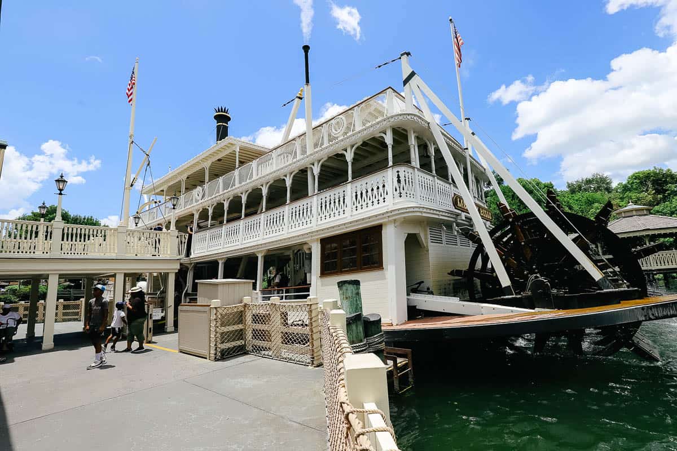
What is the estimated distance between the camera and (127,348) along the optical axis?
909cm

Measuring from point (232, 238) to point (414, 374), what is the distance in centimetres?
959

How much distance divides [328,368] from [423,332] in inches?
122

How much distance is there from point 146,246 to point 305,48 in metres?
10.5

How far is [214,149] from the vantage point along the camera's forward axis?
1783cm

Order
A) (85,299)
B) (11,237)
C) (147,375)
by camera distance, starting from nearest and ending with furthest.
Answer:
(147,375), (11,237), (85,299)

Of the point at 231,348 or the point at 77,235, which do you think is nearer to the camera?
the point at 231,348

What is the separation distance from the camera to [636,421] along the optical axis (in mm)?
5020

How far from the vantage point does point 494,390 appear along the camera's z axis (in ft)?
21.2

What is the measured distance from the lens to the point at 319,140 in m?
12.5

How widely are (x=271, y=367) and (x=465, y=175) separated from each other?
10426mm

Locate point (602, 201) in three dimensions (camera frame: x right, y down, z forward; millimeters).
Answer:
(31633, -2870, 39906)

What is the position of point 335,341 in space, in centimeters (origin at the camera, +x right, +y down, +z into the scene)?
(-3, 110, 315)

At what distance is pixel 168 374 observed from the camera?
21.7 ft

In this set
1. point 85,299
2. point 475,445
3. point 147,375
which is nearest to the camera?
point 475,445

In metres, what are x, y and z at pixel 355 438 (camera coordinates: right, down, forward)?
(0.08, 0.94, 1.47)

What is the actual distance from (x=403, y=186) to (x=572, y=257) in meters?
5.61

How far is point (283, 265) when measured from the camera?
23578 millimetres

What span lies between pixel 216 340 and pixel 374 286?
13.7ft

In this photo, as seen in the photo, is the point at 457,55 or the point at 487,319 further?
the point at 457,55

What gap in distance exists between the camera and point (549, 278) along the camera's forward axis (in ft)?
33.5

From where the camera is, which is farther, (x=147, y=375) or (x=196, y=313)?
(x=196, y=313)

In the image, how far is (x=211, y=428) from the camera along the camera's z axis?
3.99 metres
